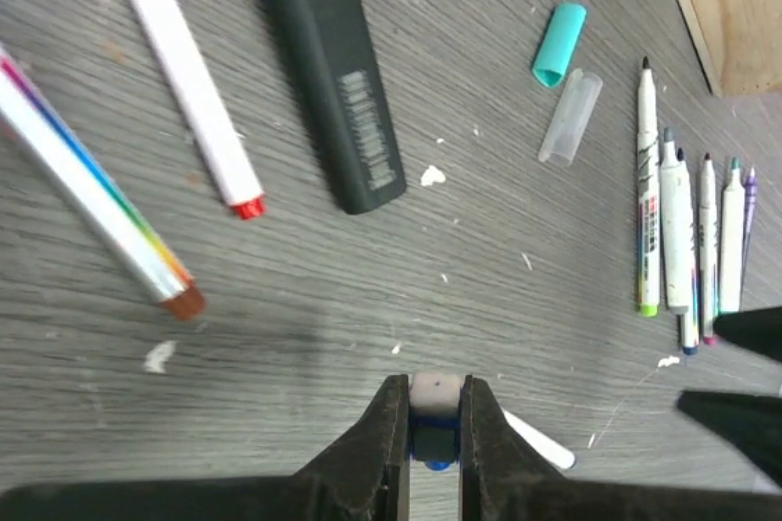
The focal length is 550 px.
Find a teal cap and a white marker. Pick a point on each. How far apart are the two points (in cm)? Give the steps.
Teal cap: pixel (568, 18), depth ~ 21.2 cm
White marker: pixel (152, 14), depth ~ 12.1 cm
Offset in the image plane ~ 12.7 cm
Depth offset = 21.2 - 12.1 = 9.1 cm
Distance = sqrt(offset in the image plane**2 + depth offset**2) = sqrt(12.7**2 + 9.1**2) = 15.6 cm
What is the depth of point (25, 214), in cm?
11.8
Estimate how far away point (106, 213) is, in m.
0.120
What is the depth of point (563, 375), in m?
0.273
